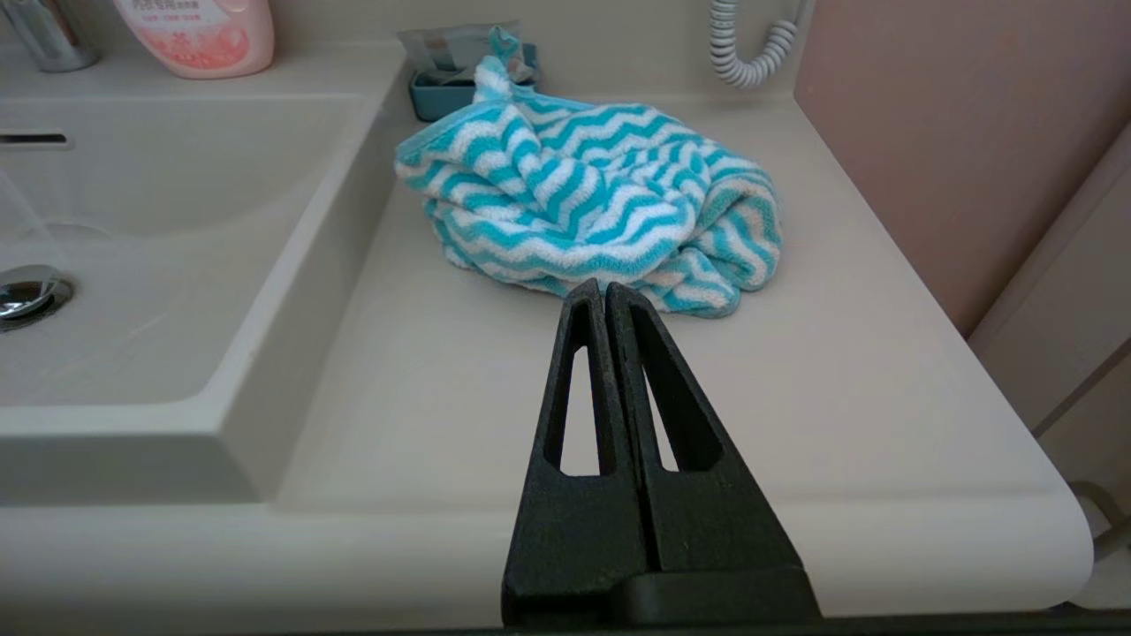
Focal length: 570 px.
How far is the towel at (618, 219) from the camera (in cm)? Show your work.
Actual size: about 21.6 cm
Opposite edges: (432, 123), (755, 290)
Size in the image = sqrt((755 - 432)^2 + (290 - 123)^2) = 364 px
Distance from the camera = focal length * actual size / size in the image = 570 * 21.6 / 364 = 33.8 cm
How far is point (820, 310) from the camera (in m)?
0.35
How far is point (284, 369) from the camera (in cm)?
29.7
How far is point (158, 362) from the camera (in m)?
0.38
